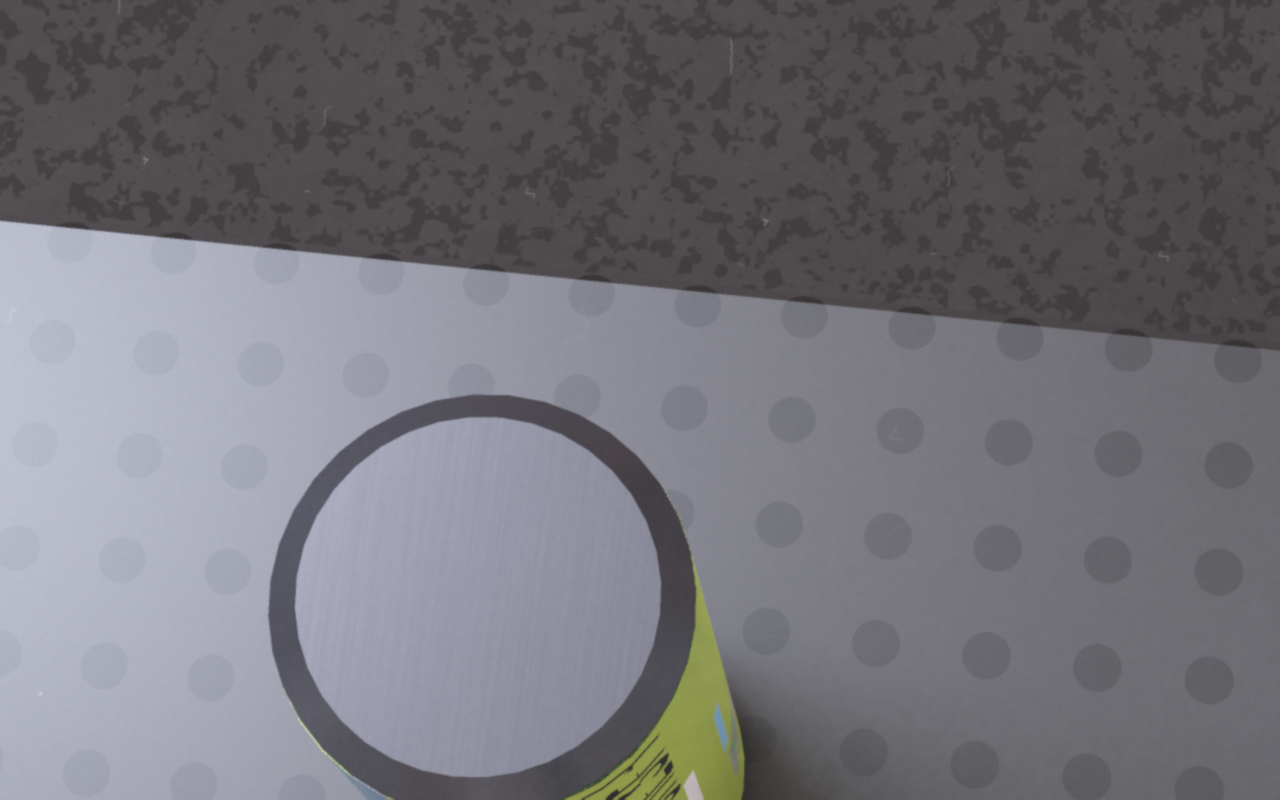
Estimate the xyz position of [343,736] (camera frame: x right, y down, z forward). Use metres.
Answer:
(-0.036, 0.041, 0.452)

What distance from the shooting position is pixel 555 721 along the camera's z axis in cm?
44.9

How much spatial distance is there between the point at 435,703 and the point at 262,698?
14.4cm

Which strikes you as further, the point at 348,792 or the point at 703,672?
the point at 348,792

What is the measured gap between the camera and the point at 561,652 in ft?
1.48

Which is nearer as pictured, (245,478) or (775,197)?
(245,478)

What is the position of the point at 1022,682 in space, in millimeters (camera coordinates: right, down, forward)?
(60, 44, 582)

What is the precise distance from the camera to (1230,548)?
1.919ft

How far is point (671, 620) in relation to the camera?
1.486 ft

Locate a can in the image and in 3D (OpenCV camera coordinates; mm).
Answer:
(501,615), at (-17, 26, 453)

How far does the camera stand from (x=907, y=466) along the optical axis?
1.943 ft

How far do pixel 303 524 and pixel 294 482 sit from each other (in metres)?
0.14

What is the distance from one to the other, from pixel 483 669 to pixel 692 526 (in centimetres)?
14.4

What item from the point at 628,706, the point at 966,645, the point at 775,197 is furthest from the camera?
the point at 775,197

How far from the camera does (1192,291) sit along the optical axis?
4.141 feet

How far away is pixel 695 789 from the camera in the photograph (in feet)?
1.68

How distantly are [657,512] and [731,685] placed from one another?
132mm

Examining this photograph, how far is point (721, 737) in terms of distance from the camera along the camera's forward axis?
0.52 metres
